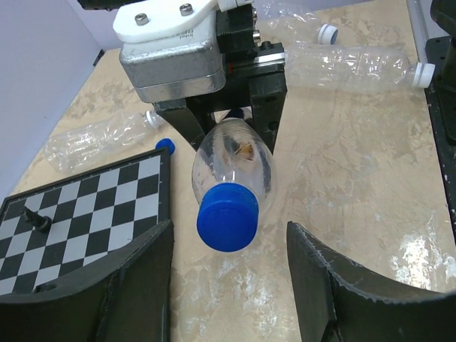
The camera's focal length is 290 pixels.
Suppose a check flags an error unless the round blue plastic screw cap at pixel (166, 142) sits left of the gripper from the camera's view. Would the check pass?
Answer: yes
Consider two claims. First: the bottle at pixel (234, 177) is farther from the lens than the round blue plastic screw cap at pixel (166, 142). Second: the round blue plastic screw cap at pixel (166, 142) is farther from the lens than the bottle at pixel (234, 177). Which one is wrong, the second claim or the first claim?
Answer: the first claim
